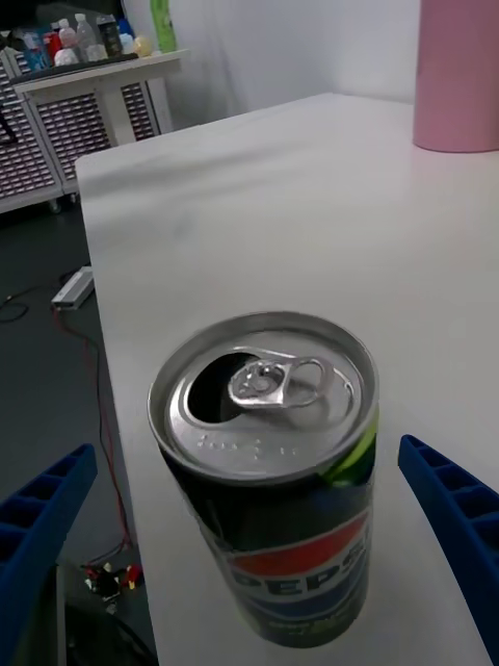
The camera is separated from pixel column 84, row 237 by 2843 mm.
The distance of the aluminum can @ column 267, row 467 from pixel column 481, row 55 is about 529 mm.
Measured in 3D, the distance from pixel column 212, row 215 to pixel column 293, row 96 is 875 mm.
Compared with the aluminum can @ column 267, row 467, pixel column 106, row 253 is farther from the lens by 345 mm.
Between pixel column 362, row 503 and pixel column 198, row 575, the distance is 97 mm.
